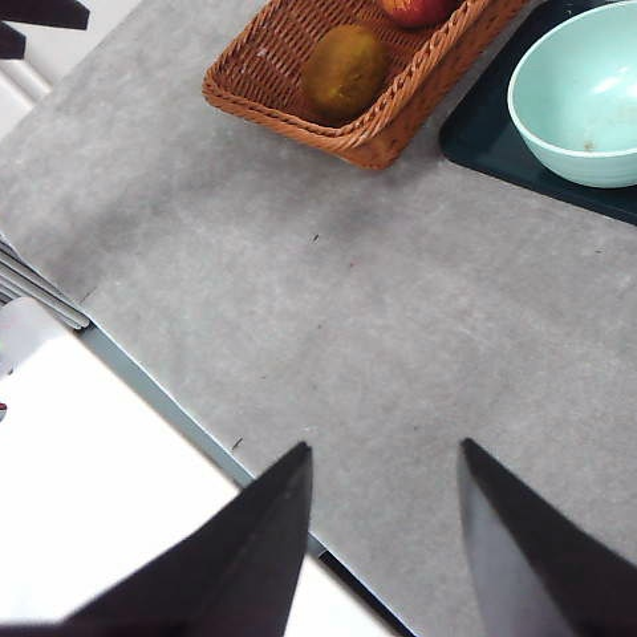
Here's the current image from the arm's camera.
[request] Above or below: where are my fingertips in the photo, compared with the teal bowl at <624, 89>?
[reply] In the photo, the fingertips are below the teal bowl at <624, 89>.
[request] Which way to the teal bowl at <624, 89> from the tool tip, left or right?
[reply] Right!
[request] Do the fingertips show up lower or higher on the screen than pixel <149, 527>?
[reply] The fingertips are higher in the frame.
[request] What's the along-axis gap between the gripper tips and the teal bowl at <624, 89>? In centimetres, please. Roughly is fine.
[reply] Something like 31 centimetres.
